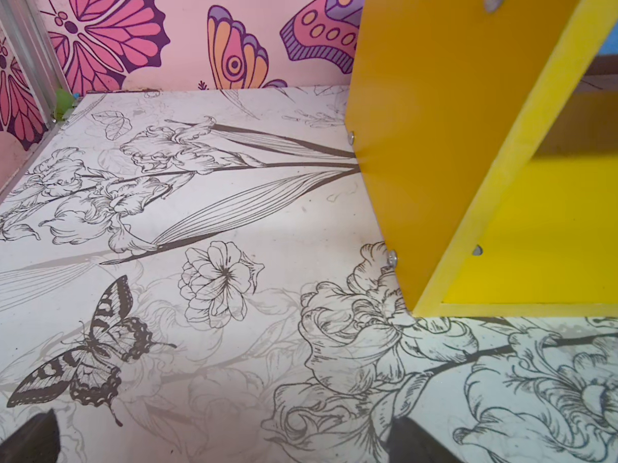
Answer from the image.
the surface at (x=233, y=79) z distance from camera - 16.4 in
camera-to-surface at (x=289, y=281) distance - 8.7 in
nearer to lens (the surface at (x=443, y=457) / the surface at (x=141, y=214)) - The surface at (x=443, y=457)
